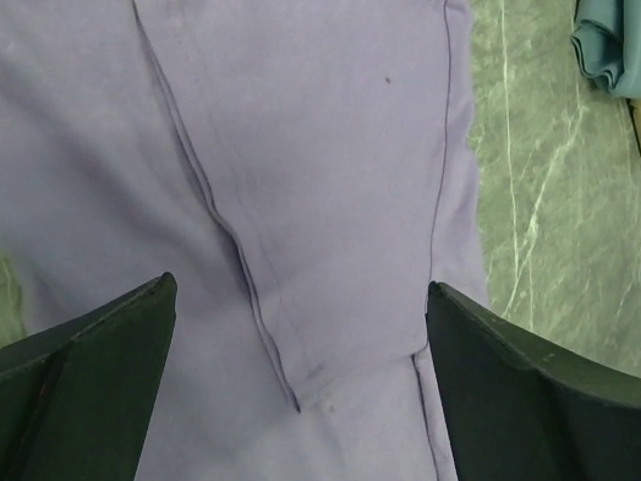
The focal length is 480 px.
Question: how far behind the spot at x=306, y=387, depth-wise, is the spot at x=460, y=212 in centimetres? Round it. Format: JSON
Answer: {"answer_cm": 7}

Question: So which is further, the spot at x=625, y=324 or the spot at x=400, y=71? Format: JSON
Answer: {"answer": "spot at x=625, y=324"}

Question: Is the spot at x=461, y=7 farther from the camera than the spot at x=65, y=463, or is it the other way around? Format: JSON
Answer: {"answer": "spot at x=461, y=7"}

